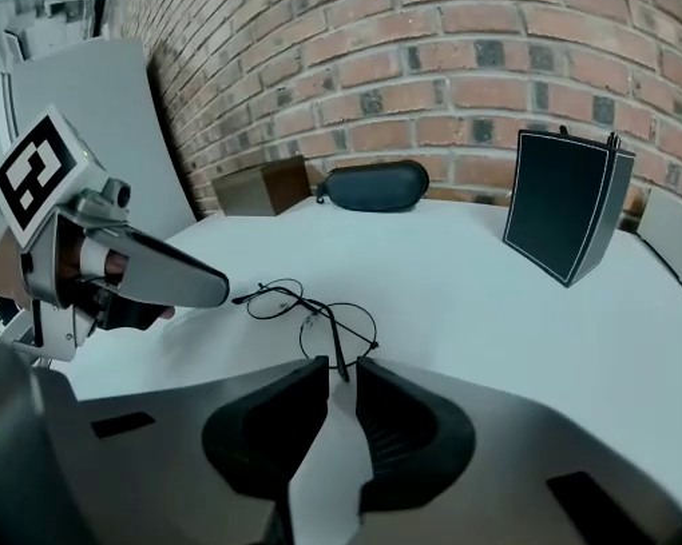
For the surface at (443, 198) and the surface at (210, 263), which is farther from the camera? surface at (443, 198)
For the surface at (210, 227) and the surface at (471, 266), which is farther from the camera? surface at (210, 227)
For the surface at (332, 115) and the surface at (484, 349), which is farther from the camera? surface at (332, 115)
Find the depth of the surface at (500, 366). Report lengths in centimeters. No need to be exact. Number only. 10
